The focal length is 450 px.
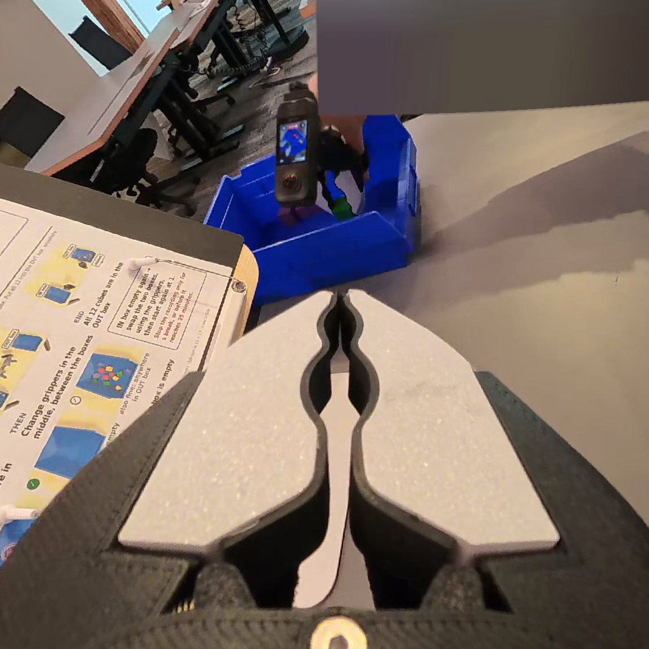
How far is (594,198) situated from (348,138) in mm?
285

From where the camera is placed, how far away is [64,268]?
1.215 ft

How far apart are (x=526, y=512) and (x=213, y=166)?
3548 millimetres

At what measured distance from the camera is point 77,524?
0.07 m

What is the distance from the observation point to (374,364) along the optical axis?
0.317 feet

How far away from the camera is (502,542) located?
6.2 centimetres

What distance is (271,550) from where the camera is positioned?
6.8cm

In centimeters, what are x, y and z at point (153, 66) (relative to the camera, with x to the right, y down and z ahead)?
(-90.0, -138.0, 247.5)

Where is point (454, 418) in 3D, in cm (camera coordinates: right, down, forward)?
(2.4, 1.7, 8.2)

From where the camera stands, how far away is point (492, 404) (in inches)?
3.35

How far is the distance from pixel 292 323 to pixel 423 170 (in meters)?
0.60

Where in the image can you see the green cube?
[343,207]

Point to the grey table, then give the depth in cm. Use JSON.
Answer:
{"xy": [620, 348], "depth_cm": 36.9}

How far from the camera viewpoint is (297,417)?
8.4 centimetres

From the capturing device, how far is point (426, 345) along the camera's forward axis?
0.334 ft

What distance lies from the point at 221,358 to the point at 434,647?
0.224 ft
